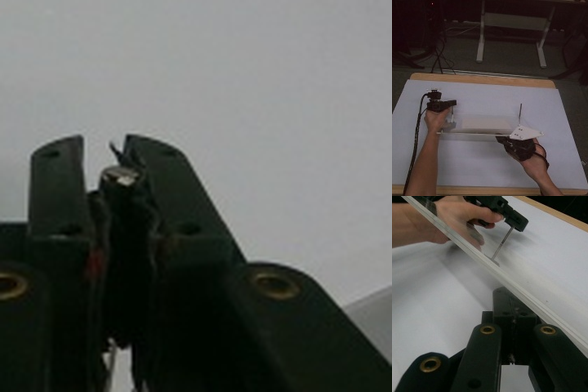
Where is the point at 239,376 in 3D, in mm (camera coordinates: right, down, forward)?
(4, 20, 70)

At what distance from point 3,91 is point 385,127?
193mm

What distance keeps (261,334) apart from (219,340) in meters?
0.01

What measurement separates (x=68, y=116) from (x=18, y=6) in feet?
0.13

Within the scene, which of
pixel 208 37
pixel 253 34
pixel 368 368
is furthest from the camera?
pixel 253 34

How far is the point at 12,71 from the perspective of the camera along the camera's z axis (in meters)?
0.16

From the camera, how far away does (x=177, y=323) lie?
8.0 cm

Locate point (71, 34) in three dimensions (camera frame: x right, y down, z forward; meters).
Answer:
(-0.039, -0.050, 0.185)

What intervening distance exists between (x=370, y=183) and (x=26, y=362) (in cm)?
22.2

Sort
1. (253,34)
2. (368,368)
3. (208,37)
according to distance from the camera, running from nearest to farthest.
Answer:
(368,368) < (208,37) < (253,34)

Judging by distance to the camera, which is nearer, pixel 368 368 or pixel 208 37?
pixel 368 368

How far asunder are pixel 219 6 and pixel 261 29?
22 millimetres

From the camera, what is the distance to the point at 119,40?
0.20 meters

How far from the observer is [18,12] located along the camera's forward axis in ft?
0.57

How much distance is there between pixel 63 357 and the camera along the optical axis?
0.262 ft

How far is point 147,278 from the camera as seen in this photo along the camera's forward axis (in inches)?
3.38

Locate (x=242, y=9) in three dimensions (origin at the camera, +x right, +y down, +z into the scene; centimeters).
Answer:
(1.8, -7.8, 26.5)

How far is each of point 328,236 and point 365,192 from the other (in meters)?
0.04

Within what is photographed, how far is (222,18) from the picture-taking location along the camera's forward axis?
251mm

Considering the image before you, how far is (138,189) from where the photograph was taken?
0.09 meters

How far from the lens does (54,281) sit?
0.257 ft

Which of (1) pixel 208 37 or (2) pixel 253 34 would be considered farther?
(2) pixel 253 34
